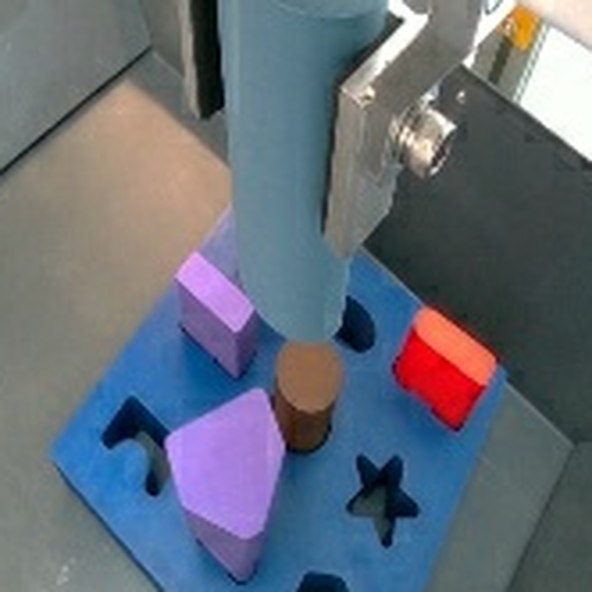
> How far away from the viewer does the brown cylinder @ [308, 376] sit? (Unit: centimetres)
34.2 centimetres
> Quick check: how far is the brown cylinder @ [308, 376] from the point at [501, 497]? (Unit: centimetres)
18.4 centimetres
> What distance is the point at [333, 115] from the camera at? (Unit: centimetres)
12.2 centimetres
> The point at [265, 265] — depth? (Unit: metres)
0.156 metres
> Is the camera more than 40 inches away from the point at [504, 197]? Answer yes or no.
no
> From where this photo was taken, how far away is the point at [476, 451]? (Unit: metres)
0.388 metres
